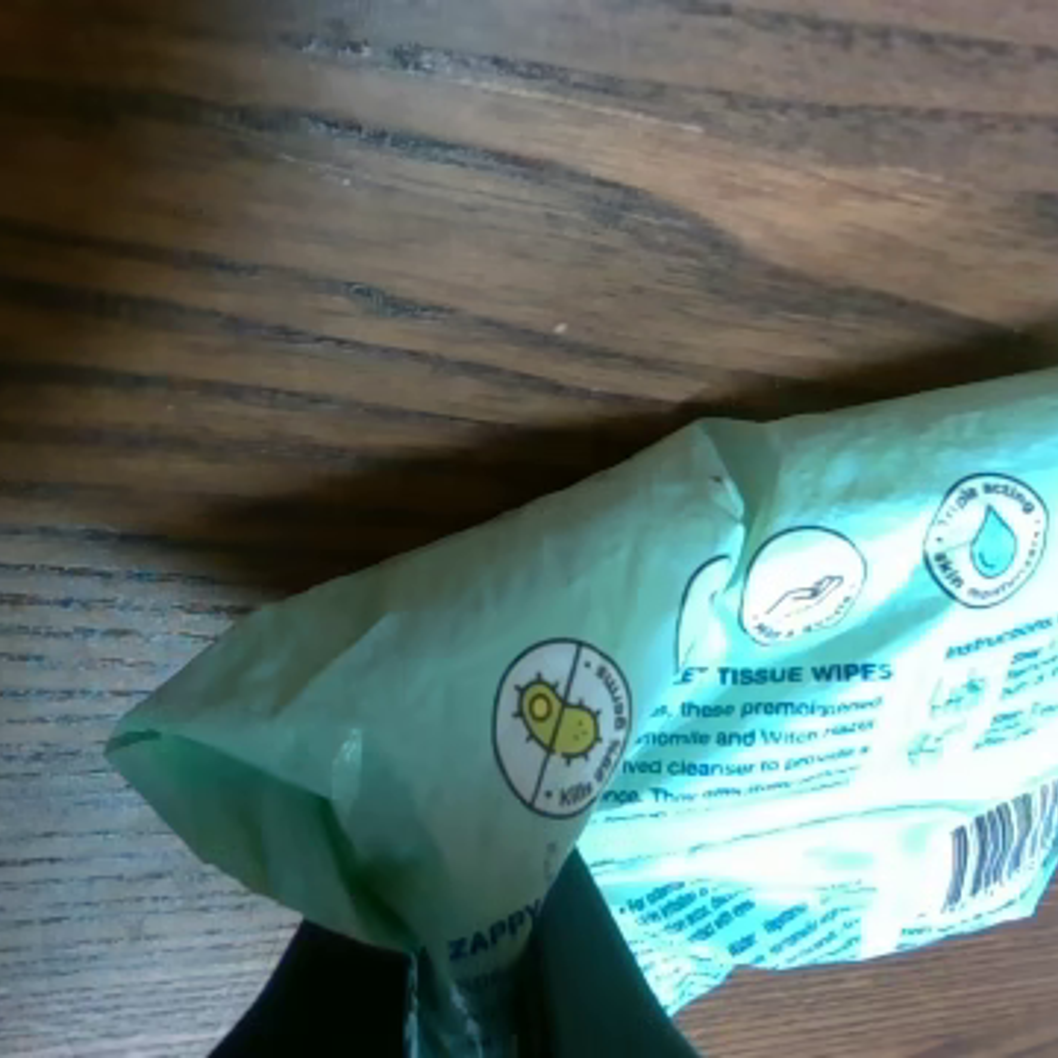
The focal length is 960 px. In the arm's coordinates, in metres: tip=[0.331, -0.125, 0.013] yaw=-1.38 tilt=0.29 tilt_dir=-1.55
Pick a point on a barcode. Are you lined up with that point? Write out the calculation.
Barcode: at (1000, 847)
Where the gripper would land: (391, 721)
Error right in the picture ≈ 0.065 m
Error up in the picture ≈ -0.010 m
Picture right, in the arm's axes = (cos(yaw), sin(yaw)) = (cos(-1.38), sin(-1.38)) = (0.190, -0.982)
Picture up, in the arm's axes = (-sin(yaw), cos(yaw)) = (0.982, 0.190)
Move = error right * picture right + error up * picture up = 0.065 * (0.190, -0.982) + (-0.010) * (0.982, 0.190) = (0.003, -0.066) m
Goal = tip + move = (0.331, -0.125) + (0.003, -0.066) = (0.334, -0.191) m
Distance to move = sqrt(0.003^2 + (-0.066)^2) = 0.066 m
Lined up (within 0.02 m)? 0.066 >= 0.02, so no
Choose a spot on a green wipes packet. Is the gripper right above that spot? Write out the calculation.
Green wipes packet: at (759, 656)
Where the gripper would land: (391, 721)
Error right in the picture ≈ 0.029 m
Error up in the picture ≈ 0.023 m
Picture right, in the arm's axes = (cos(yaw), sin(yaw)) = (cos(-1.38), sin(-1.38)) = (0.190, -0.982)
Picture up, in the arm's axes = (-sin(yaw), cos(yaw)) = (0.982, 0.190)
Move = error right * picture right + error up * picture up = 0.029 * (0.190, -0.982) + 0.023 * (0.982, 0.190) = (0.028, -0.024) m
Goal = tip + move = (0.331, -0.125) + (0.028, -0.024) = (0.359, -0.149) m
Distance to move = sqrt(0.028^2 + (-0.024)^2) = 0.037 m
Lined up (within 0.02 m)? 0.037 >= 0.02, so no
